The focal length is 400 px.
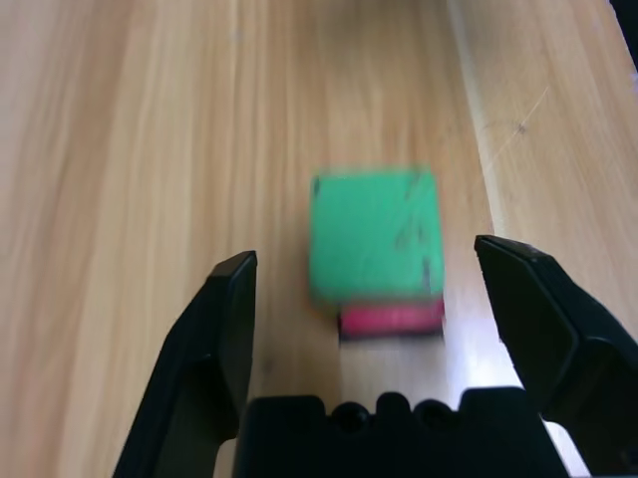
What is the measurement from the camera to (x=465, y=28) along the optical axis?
0.241 m

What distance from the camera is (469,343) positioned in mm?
178

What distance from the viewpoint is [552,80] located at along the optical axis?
0.222 m

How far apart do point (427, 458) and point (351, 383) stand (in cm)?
12.7

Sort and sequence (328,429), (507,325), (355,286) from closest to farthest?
(328,429)
(507,325)
(355,286)

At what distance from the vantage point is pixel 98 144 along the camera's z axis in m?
0.242

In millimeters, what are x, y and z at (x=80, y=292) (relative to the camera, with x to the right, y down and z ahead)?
(-126, 27, 208)

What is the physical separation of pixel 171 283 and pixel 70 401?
0.072 metres

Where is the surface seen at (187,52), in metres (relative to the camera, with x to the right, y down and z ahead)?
(-0.086, -0.125, 0.260)

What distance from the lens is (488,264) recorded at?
0.367 feet

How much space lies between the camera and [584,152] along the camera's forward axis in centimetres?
20.4

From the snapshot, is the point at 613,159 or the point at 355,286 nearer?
the point at 355,286

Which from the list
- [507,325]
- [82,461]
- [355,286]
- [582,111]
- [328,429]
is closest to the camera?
[328,429]

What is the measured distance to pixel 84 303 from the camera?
0.206 m

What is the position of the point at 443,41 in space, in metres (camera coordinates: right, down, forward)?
(0.076, -0.122, 0.240)

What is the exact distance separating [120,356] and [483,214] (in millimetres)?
195

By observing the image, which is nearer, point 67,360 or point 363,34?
point 67,360

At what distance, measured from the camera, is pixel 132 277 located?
0.209 m

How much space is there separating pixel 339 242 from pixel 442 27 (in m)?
0.190

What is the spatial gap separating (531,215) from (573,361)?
14.0 centimetres

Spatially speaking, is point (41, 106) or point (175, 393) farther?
point (41, 106)

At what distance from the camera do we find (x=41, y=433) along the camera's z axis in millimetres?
183
